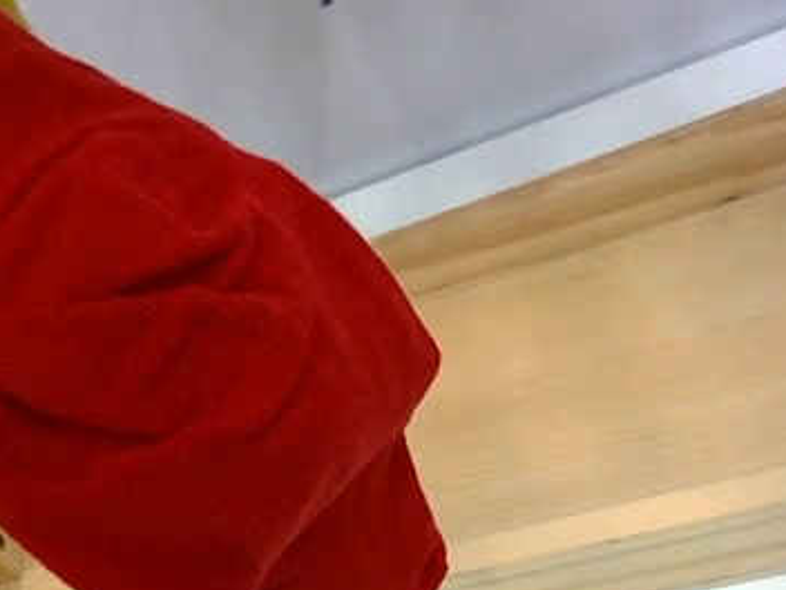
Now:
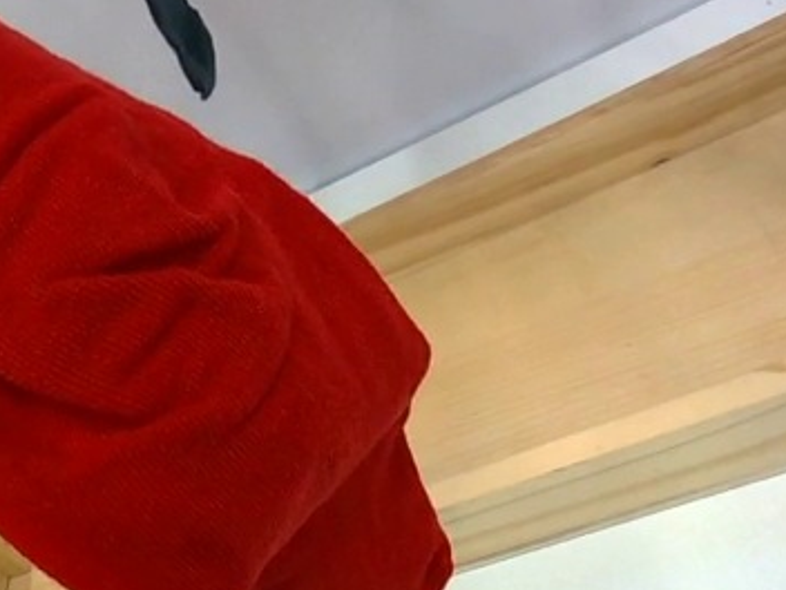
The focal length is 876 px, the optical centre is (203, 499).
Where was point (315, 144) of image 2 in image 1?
[354, 142]
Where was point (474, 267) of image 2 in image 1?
[519, 294]
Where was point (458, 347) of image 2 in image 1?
[499, 382]
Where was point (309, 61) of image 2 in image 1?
[356, 54]
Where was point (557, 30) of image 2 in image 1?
[622, 43]
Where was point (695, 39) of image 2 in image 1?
[772, 67]
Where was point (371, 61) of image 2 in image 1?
[422, 60]
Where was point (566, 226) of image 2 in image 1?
[621, 260]
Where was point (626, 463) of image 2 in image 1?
[684, 539]
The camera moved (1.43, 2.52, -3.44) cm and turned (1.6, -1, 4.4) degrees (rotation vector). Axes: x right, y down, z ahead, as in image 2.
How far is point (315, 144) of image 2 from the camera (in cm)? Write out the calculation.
In image 1: (354, 142)
Lens distortion: small
Corrected for the turn = (354, 142) rotated by (-1.6, 1, -4.4) degrees = (341, 158)
Shift in x = 341 - 315 = 26 px
Pixels from centre = 341 - 203 = 138 px
Depth = (focal length * move right - pixels from centre * move ahead) / shift = (876 * 1.43 - 138 * (-3.44)) / 26 = (1252.68 - (-474.72)) / 26 = 1727.4 / 26 = 66.4 cm
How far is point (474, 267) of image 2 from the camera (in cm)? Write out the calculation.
In image 1: (519, 294)
Lens distortion: small
Corrected for the turn = (519, 294) rotated by (-1.6, 1, -4.4) degrees = (518, 294)
Shift in x = 518 - 474 = 44 px
Pixels from centre = 518 - 203 = 315 px
Depth = (focal length * move right - pixels from centre * move ahead) / shift = (876 * 1.43 - 315 * (-3.44)) / 44 = (1252.68 - (-1083.6)) / 44 = 2336.28 / 44 = 53.1 cm
